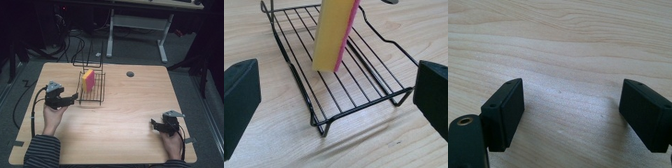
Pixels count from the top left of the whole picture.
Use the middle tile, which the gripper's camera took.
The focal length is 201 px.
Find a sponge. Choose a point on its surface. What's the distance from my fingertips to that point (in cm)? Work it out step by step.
Where the fingertips would meet: at (335, 72), depth ≈ 11.4 cm
Sponge: at (337, 7), depth ≈ 17.2 cm
Ahead = object depth − fingertip depth = 17.2 − 11.4 = 5.8 cm
Right of the fingertips ≈ 0.7 cm
Down from the fingertips ≈ -5.2 cm
Straight-line distance = √(ahead² + right² + down²) = √(5.8² + 0.7² + (-5.2)²) = 7.8 cm
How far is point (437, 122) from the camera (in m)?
0.081
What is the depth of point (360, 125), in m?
0.232
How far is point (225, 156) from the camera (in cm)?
6.8
